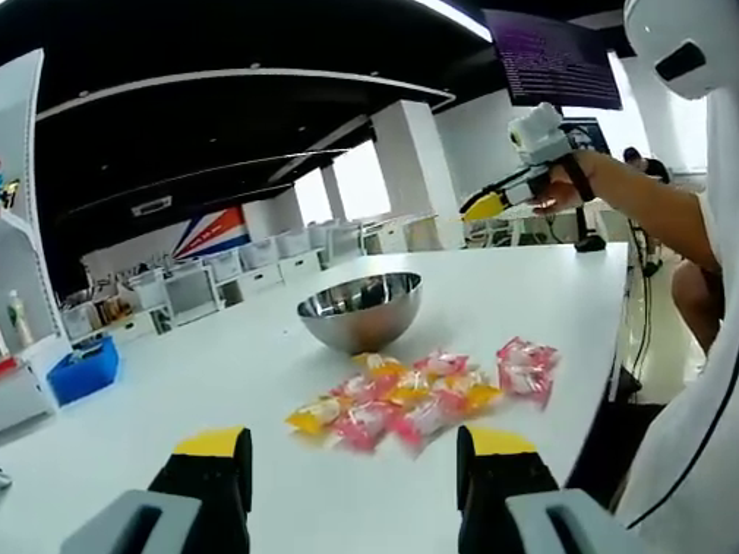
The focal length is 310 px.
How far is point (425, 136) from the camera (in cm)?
418.9
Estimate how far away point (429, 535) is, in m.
0.15
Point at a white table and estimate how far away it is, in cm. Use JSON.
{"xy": [164, 393], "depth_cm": 47.5}
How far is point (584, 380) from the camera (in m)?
0.24
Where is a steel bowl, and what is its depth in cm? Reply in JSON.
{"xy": [362, 312], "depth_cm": 38.5}
